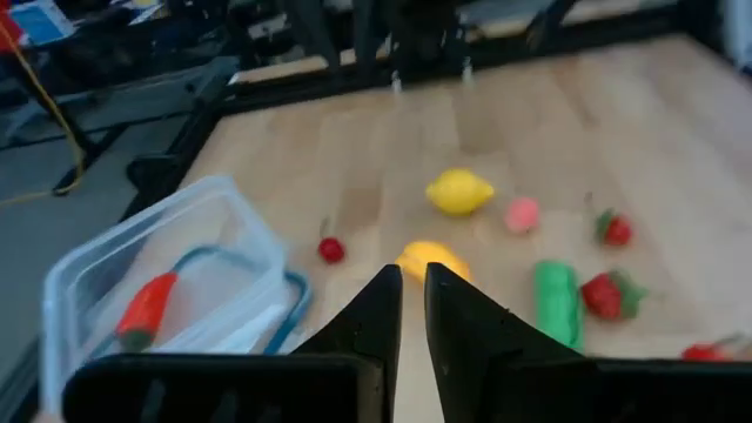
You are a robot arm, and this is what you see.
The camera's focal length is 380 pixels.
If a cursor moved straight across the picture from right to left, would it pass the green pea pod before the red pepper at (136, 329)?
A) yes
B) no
A) yes
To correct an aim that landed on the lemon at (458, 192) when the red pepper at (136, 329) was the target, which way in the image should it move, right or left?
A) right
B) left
B) left
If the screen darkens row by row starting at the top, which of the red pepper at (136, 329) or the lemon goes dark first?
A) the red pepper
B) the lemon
B) the lemon
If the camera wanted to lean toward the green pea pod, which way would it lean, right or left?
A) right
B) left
A) right
